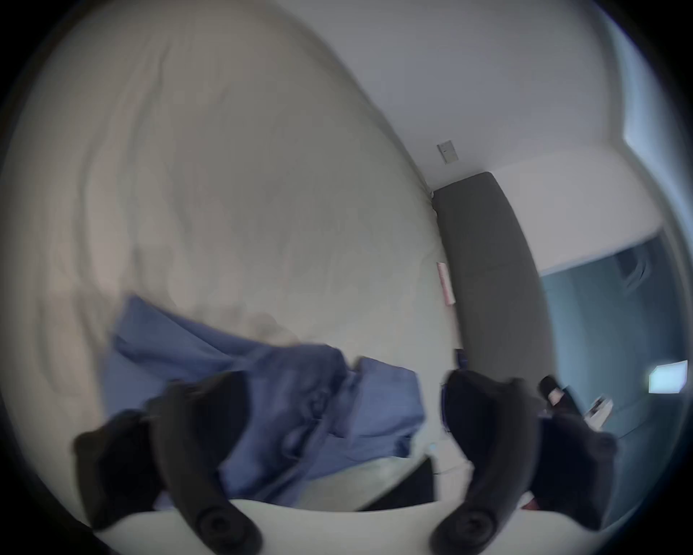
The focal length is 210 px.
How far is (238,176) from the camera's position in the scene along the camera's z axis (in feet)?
0.651

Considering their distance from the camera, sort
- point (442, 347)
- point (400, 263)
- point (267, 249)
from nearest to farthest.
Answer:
point (267, 249) → point (400, 263) → point (442, 347)

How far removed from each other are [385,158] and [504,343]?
0.973 metres

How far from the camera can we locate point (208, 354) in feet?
0.418

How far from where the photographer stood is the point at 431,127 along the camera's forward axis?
37.55 inches

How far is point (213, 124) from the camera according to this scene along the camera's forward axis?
0.171 metres

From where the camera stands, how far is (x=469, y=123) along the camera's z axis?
0.860 metres

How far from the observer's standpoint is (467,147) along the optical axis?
101.7cm

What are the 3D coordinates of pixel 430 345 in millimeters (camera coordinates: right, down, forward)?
(255, 204, 567)

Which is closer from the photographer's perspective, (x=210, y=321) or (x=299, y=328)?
(x=210, y=321)

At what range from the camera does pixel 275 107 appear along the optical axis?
10.35 inches

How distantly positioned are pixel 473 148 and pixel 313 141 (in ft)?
4.216

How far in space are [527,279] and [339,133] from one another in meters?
1.053

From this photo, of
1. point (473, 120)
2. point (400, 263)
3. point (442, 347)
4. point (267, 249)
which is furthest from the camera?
point (473, 120)

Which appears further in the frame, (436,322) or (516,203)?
(516,203)

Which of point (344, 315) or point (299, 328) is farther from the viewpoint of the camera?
point (344, 315)

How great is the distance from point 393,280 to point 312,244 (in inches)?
9.63

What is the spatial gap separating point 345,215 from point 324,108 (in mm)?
324

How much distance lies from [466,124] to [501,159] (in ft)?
1.344

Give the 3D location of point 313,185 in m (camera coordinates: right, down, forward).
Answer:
(-0.053, -0.149, 0.307)

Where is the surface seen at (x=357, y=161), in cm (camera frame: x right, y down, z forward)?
(2.7, -29.4, 46.4)

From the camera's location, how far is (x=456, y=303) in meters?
1.000

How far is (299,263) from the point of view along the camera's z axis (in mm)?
251
